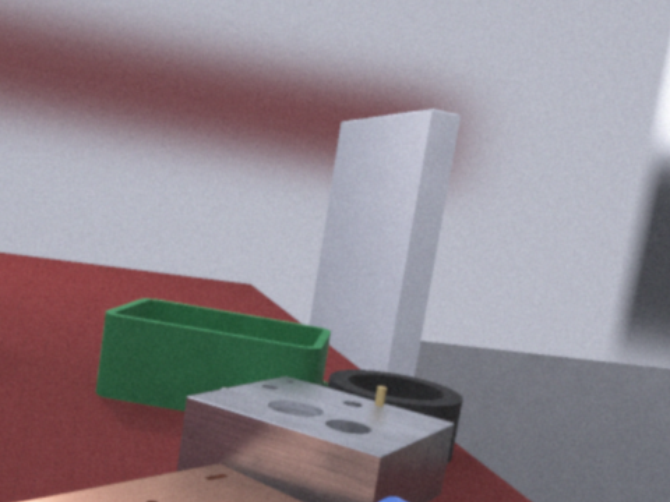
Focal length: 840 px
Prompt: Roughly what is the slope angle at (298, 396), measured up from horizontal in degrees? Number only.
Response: 2

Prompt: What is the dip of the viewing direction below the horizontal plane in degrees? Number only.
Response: 3

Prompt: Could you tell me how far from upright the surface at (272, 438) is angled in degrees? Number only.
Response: 0

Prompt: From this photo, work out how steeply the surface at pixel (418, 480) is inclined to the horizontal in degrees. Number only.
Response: 90

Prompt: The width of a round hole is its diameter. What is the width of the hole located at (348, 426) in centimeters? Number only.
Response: 2.9

